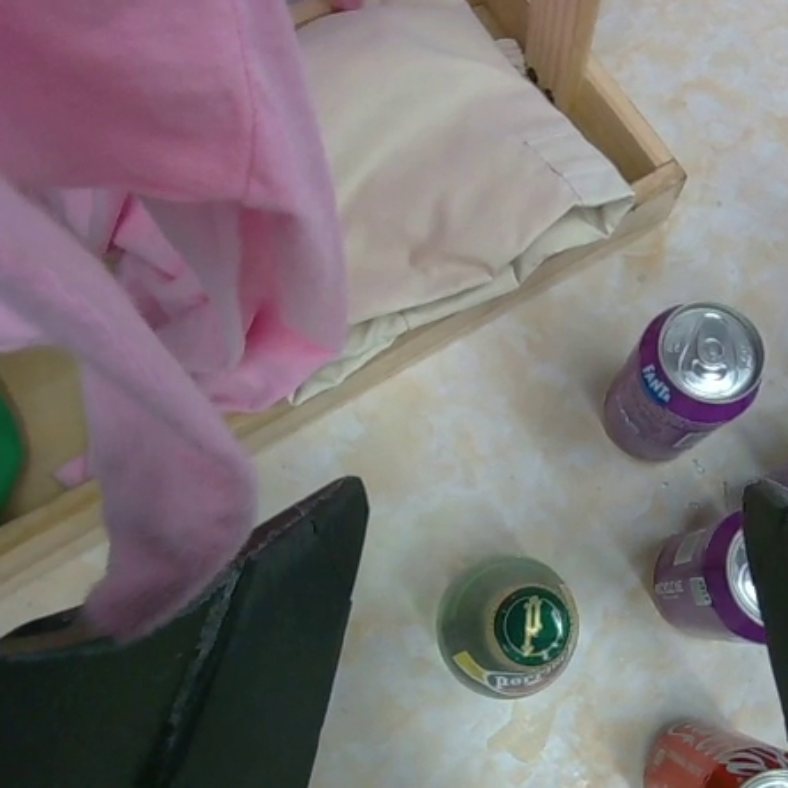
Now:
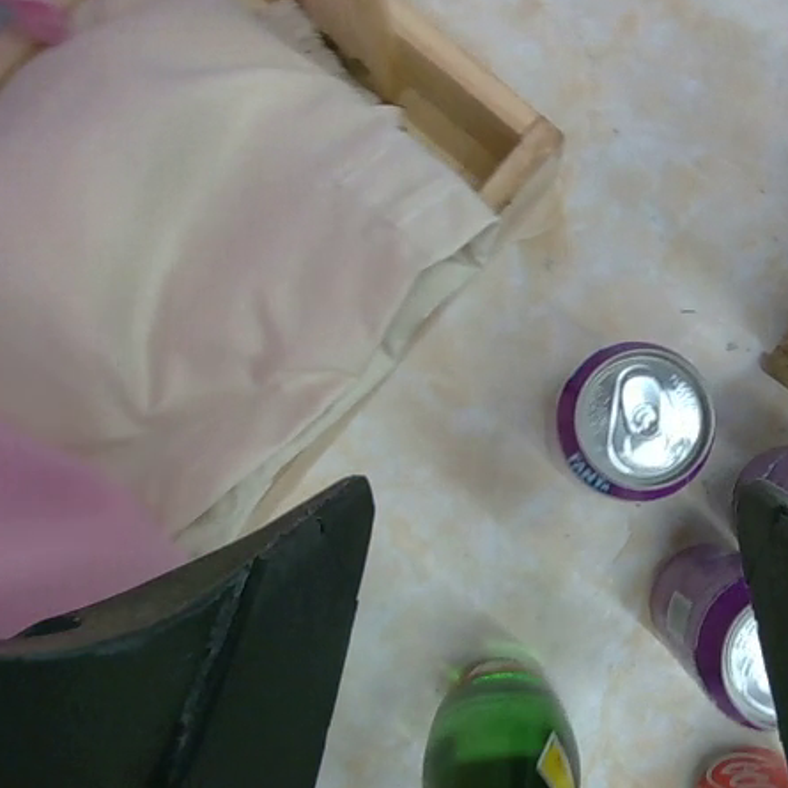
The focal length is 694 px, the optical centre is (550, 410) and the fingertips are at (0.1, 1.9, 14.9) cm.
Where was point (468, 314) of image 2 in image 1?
[571, 292]
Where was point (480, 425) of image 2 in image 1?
[554, 379]
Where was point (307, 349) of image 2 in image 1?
[468, 239]
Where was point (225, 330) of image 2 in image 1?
[405, 215]
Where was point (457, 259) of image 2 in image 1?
[593, 220]
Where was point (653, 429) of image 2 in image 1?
[716, 359]
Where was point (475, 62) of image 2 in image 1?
[637, 112]
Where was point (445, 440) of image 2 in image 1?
[522, 381]
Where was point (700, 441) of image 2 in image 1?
[749, 381]
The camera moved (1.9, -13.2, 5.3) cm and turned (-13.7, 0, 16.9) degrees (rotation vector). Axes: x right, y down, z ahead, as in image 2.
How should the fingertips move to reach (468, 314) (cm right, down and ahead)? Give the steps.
In image 1: (571, 292)
Lens distortion: small
With the camera's turn undone = (571, 292) rotated by (13.7, 0, -16.9) degrees = (509, 112)
Disparity in y = 112 - 314 = -202 px
Pixels from centre = 112 - 410 = -298 px
Depth = (focal length * move down - pixels from centre * move ahead) / disparity = (694 * (-13.2) - (-298) * 5.3) / (-202) = (-9160.8 - (-1579.4)) / (-202) = -7581.4 / (-202) = 37.5 cm
Right of the camera = (x - centre x) * depth / focal length = (468 - 550) * 37.5 / 694 = -4.4 cm
Down from the camera = (y - centre y) * depth / focal length = (314 - 410) * 37.5 / 694 = -5.2 cm
From the fingertips = (right, down, depth) - fingertips = (-4.4, -5.2, 37.5) - (0.1, 1.9, 14.9) = (-4.5, -7.1, 22.6) cm
Between the fingers? no
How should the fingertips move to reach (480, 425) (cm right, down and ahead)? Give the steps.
In image 1: (554, 379)
Lens distortion: small
With the camera's turn undone = (554, 379) rotated by (13.7, 0, -16.9) degrees = (520, 210)
Disparity in y = 210 - 425 = -215 px
Pixels from centre = 210 - 410 = -200 px
Depth = (focal length * move down - pixels from centre * move ahead) / disparity = (694 * (-13.2) - (-200) * 5.3) / (-215) = (-9160.8 - (-1060)) / (-215) = -8100.8 / (-215) = 37.7 cm
Right of the camera = (x - centre x) * depth / focal length = (480 - 550) * 37.7 / 694 = -3.8 cm
Down from the camera = (y - centre y) * depth / focal length = (425 - 410) * 37.7 / 694 = 0.8 cm
From the fingertips = (right, down, depth) - fingertips = (-3.8, 0.8, 37.7) - (0.1, 1.9, 14.9) = (-3.9, -1.1, 22.8) cm
Between the fingers? no
